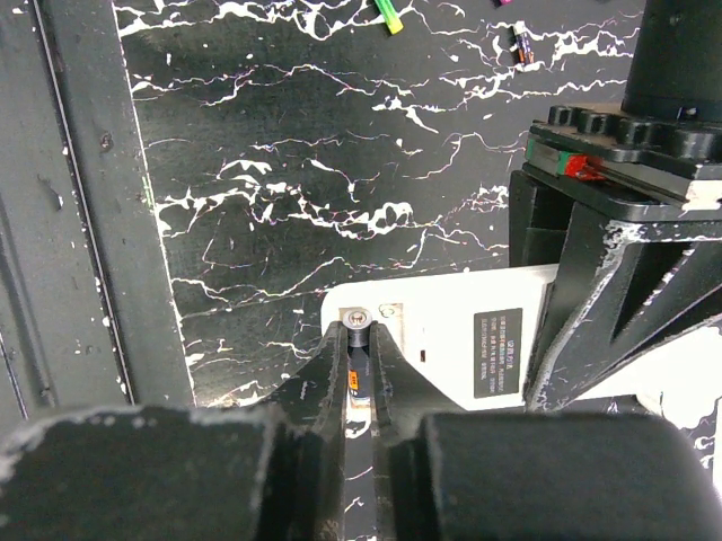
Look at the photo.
[INFO] nearer item, the battery @ (358,381) vs the spot at pixel (618,35): battery @ (358,381)
[INFO] nearer item, the spot at pixel (477,392) vs the spot at pixel (671,160): spot at pixel (671,160)
[INFO] nearer item, the spot at pixel (354,442) vs the spot at pixel (71,523): spot at pixel (71,523)
[INFO] nearer item, the spot at pixel (554,211) vs the spot at pixel (251,251): spot at pixel (554,211)
[INFO] measured distance the battery @ (358,381) to the spot at pixel (477,392) (inches): 1.8
[INFO] distance between the spot at pixel (354,442) and the spot at pixel (251,251) (inches): 7.8
